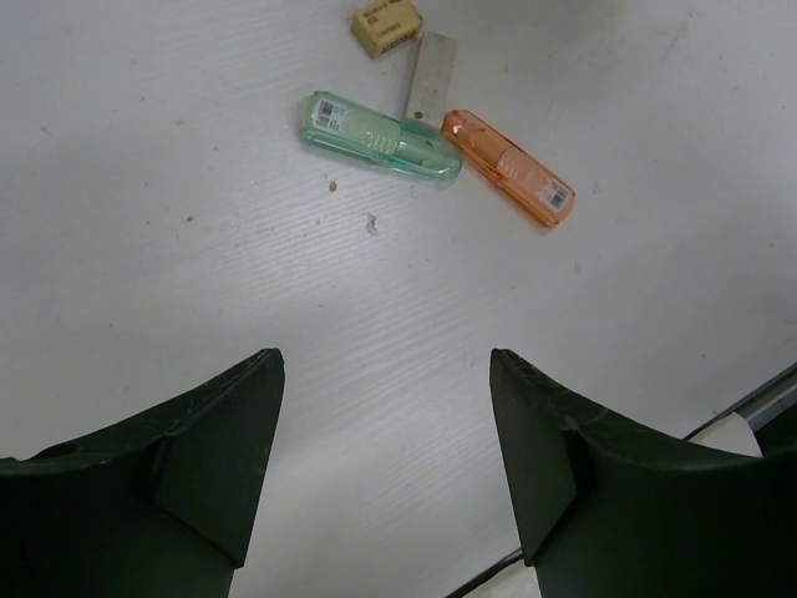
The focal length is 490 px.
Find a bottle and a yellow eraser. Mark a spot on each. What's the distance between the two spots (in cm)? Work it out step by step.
Bottle: at (339, 125), depth ~ 24.0 cm
Yellow eraser: at (382, 25), depth ~ 25.5 cm
Gap in the image plane ~ 6.2 cm
Depth gap = 25.5 - 24.0 = 1.5 cm
Distance = sqrt(gap in the image plane**2 + depth gap**2) = sqrt(6.2**2 + 1.5**2) = 6.4 cm
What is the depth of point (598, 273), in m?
0.280
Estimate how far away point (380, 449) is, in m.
0.235
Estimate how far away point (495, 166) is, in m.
0.261
